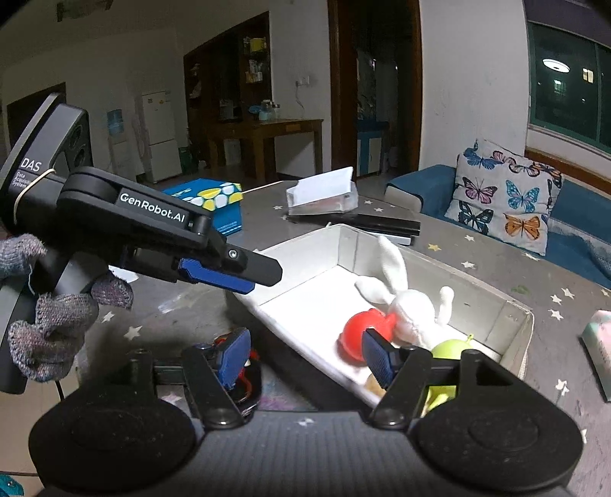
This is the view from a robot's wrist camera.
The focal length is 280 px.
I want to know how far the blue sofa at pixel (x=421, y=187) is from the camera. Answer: 4.2 feet
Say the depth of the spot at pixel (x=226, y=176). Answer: 11.2 feet
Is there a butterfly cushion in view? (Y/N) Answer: Y
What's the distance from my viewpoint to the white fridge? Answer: 11.5 feet
